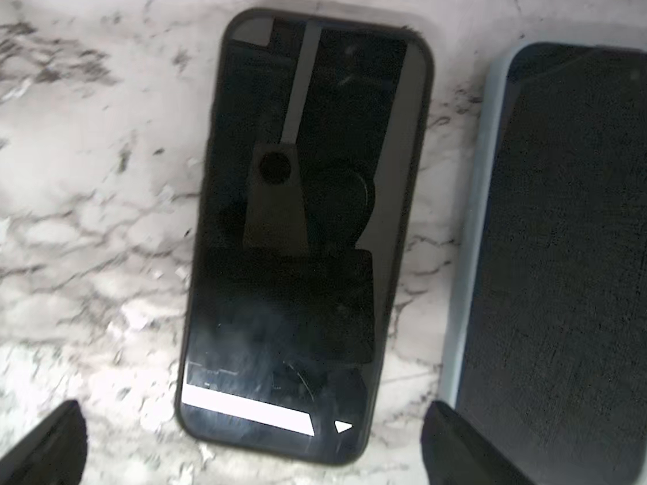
Estimate the extra distance from the camera to pixel (390, 449) compared with pixel (73, 350). (Unit: cm)
Roughly 2.4 cm farther from the camera.

In the actual world, pixel (301, 93) is how far from pixel (390, 449), in cm?
It comes to 13.4 cm.

Along the viewing direction, how far away is pixel (355, 288), in cm?
I'd estimate 14.5 cm.

How far is pixel (569, 258) from where the picture was taken, in cm?
Maybe 15.1 cm.

depth from camera for pixel (460, 142)
(Unit: cm)
Maybe 15.3 cm.

Work out how far pixel (7, 45) is from the camera's viewpoint. (Unit: cm)
Its depth is about 12.2 cm.

Give an estimate of the distance between pixel (569, 258) and pixel (355, 288). (Unit: cm)
I'd say 7.3 cm.

